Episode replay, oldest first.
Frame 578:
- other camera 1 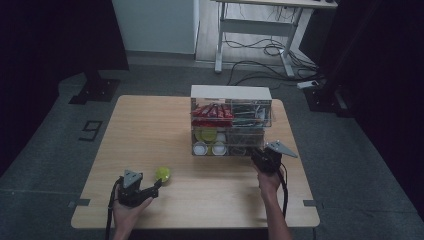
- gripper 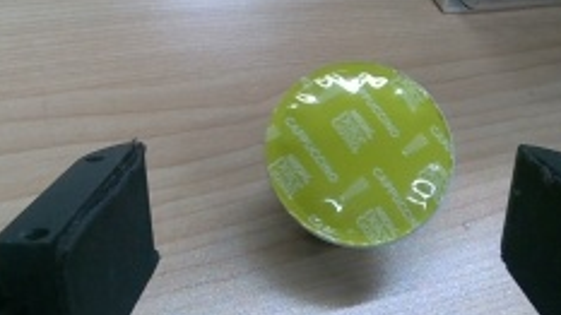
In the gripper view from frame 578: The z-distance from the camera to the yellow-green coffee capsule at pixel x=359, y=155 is 14 cm.
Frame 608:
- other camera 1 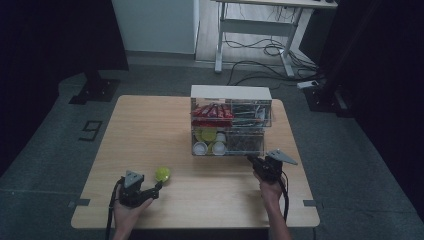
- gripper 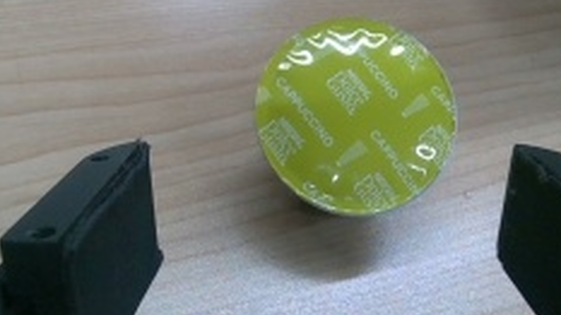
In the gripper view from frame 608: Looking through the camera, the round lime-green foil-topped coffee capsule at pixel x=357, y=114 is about 13 cm away.
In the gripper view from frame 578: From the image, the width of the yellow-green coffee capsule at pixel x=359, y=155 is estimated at 5 cm.
